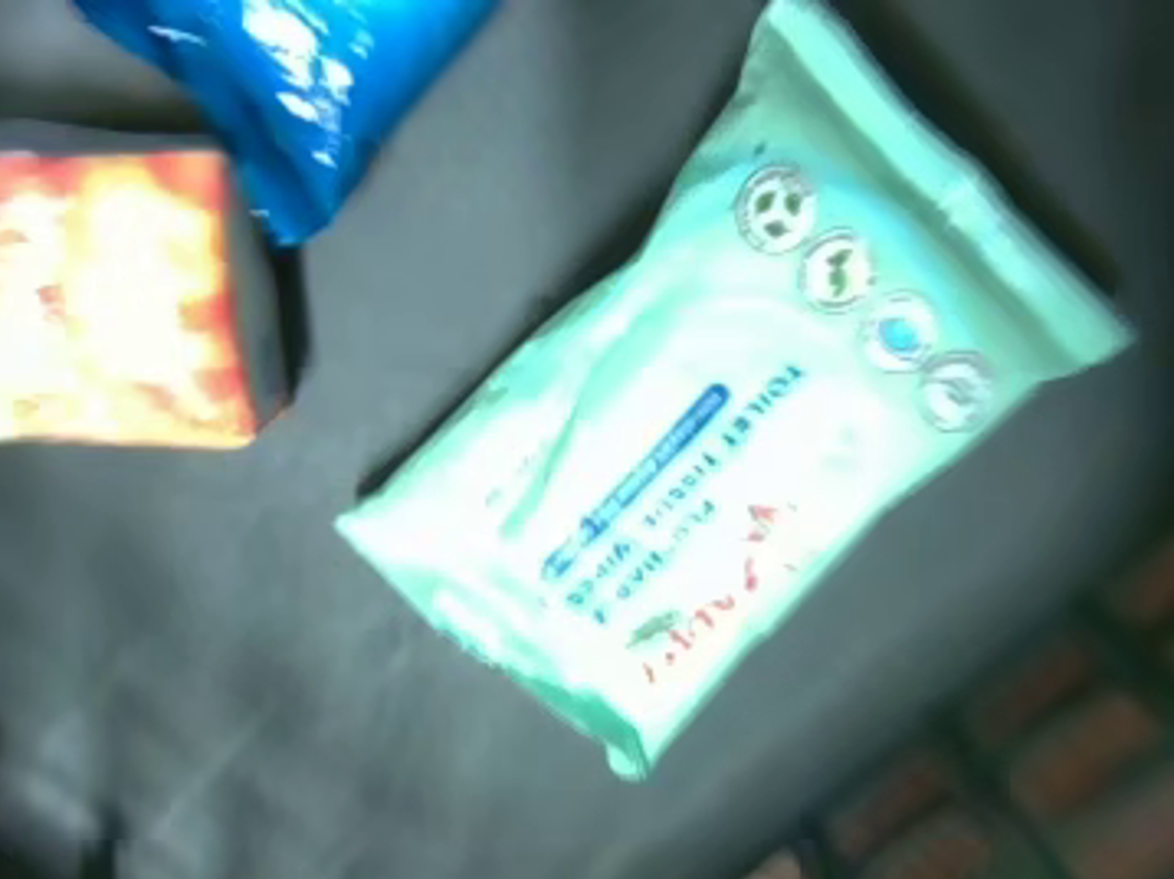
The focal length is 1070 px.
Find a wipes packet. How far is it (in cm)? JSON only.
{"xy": [841, 313], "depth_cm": 19.8}
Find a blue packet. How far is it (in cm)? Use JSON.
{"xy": [303, 70], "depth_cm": 18.2}
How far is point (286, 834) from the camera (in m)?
0.261
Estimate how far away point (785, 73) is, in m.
0.195
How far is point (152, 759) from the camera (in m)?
0.254
